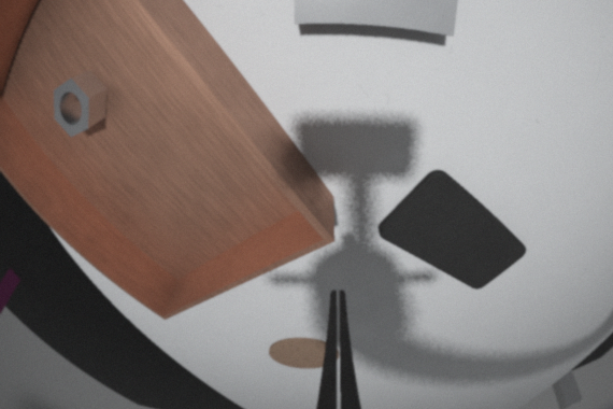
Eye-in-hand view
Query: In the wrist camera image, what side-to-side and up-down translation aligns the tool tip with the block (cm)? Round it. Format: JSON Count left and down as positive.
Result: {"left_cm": -2, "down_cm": -12}
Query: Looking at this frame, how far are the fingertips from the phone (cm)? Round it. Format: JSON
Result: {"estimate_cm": 14}
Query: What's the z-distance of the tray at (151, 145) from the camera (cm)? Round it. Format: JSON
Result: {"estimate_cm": 16}
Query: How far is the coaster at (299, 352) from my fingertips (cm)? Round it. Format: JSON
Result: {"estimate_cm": 29}
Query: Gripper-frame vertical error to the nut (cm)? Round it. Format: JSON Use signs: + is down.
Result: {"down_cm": -10}
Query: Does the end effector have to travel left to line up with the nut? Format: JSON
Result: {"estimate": true}
